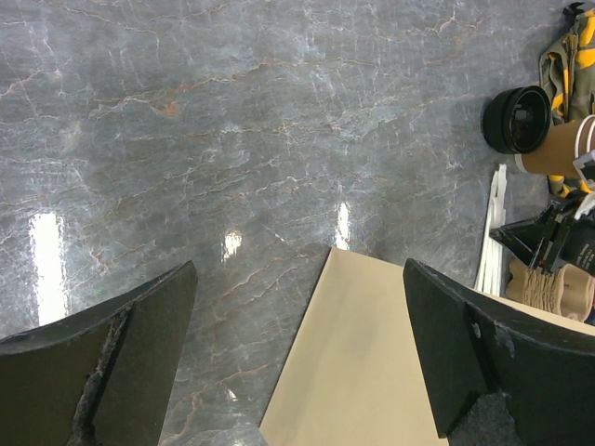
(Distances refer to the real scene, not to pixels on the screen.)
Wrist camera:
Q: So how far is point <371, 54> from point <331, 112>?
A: 8.9 cm.
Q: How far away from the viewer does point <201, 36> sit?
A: 32.0 cm.
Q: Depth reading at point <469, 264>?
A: 53.4 cm.
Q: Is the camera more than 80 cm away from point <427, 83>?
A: No.
